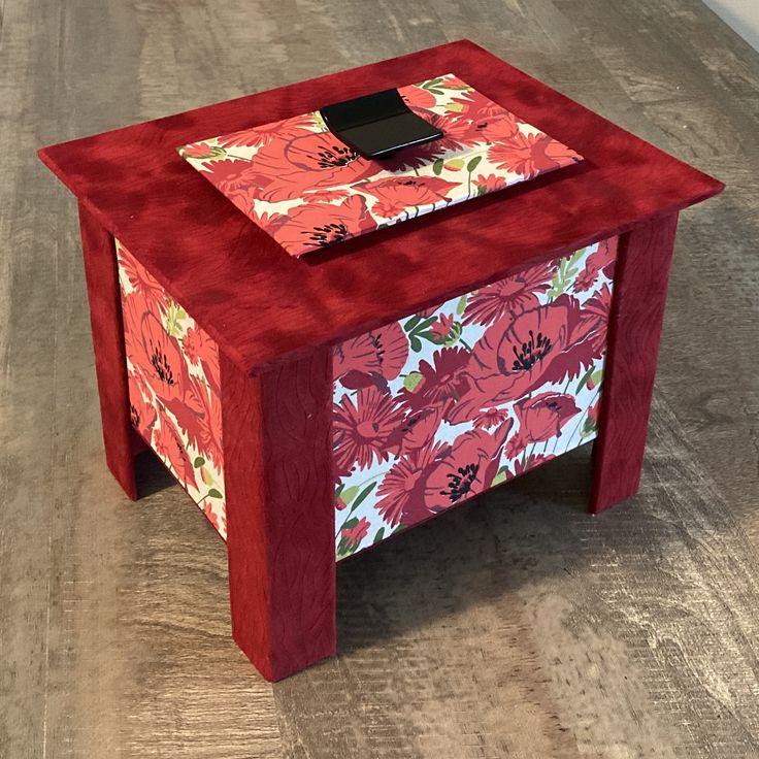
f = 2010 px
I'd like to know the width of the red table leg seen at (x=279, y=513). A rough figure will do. approx. 4cm
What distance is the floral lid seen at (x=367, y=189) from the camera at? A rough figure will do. approx. 78cm
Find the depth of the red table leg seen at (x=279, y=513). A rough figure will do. approx. 76cm
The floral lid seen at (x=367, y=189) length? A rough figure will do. approx. 14cm
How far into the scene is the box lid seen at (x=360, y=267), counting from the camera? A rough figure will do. approx. 75cm
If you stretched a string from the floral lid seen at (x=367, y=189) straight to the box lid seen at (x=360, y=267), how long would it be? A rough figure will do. approx. 4cm
